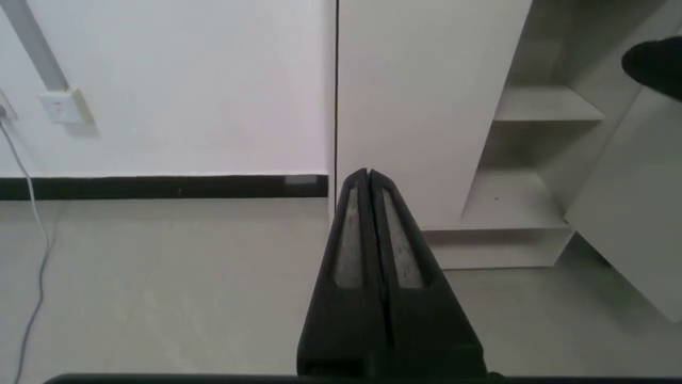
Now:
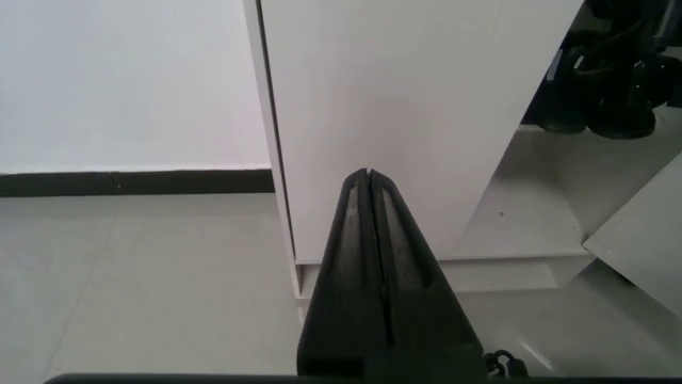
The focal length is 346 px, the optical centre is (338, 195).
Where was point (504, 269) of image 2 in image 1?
[501, 249]
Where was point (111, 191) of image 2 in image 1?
[174, 194]
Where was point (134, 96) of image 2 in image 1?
[209, 113]
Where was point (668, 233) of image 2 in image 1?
[614, 192]
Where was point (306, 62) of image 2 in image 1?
[366, 63]
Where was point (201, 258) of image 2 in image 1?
[252, 244]
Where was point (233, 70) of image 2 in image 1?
[287, 92]
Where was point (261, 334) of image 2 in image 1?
[306, 299]
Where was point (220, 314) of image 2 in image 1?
[270, 285]
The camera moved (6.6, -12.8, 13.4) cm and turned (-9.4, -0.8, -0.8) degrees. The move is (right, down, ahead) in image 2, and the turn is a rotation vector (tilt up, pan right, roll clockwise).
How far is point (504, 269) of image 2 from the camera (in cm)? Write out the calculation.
In image 1: (501, 249)
Lens distortion: small
Corrected for the turn = (501, 249) rotated by (9.4, 0.8, 0.8) degrees = (504, 194)
Shift in y = 194 - 269 = -75 px
Pixels from centre = 194 - 195 = -1 px
Depth = (focal length * move down - pixels from centre * move ahead) / shift = (346 * (-12.8) - (-1) * 13.4) / (-75) = (-4428.8 - (-13.4)) / (-75) = -4415.4 / (-75) = 58.9 cm
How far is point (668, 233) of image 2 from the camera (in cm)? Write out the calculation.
In image 1: (614, 192)
Lens distortion: too large to triangulate
Depth by eye ≈ 38.9 cm
